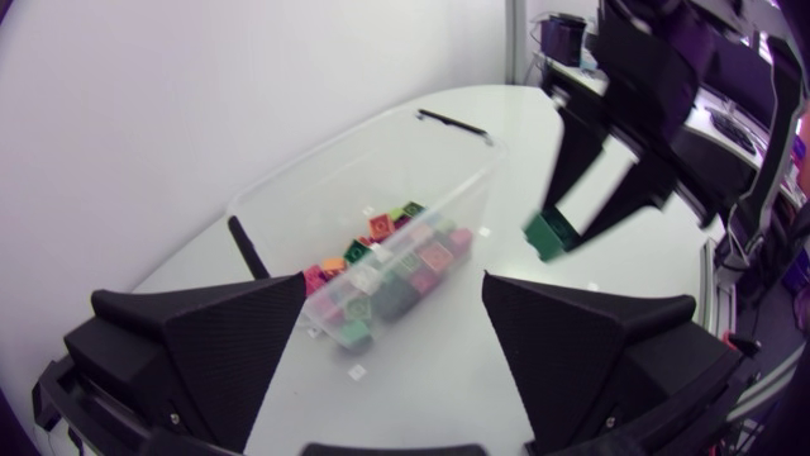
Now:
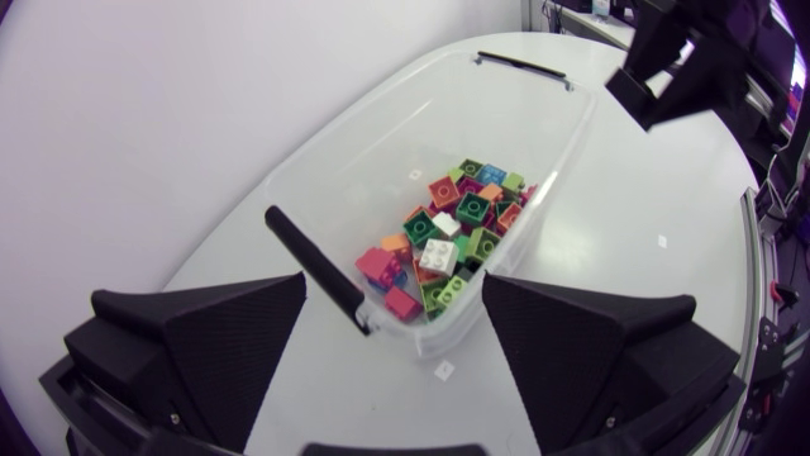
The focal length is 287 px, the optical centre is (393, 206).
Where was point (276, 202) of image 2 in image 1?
[237, 214]
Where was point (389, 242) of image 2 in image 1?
[329, 263]
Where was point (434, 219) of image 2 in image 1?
[371, 248]
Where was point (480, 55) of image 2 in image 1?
[420, 112]
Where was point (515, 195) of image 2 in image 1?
[444, 236]
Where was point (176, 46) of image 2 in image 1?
[186, 74]
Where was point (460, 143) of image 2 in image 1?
[405, 187]
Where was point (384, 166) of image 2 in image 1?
[330, 200]
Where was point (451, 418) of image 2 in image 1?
[357, 414]
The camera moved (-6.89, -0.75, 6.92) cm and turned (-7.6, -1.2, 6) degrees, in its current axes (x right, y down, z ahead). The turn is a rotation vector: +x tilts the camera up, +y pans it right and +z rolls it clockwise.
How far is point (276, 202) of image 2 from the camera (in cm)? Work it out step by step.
Match in image 1: (237, 214)
Lens distortion: too large to triangulate
Estimated depth ≈ 21.9 cm
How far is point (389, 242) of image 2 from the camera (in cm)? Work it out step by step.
Match in image 1: (329, 263)
Lens distortion: small
Without the rotation = (329, 263) rotated by (7.6, 1.2, -6) degrees = (341, 230)
Parallax in x = 341 − 389 = -48 px
Pixels from centre = 341 − 393 = -52 px
Depth = (focal length × move right − pixels from centre × move ahead) / parallax = (287 × (-6.89) − (-52) × 6.92) / (-48) = (-1977.43 − (-359.84)) / (-48) = -1617.59 / (-48) = 33.7 cm
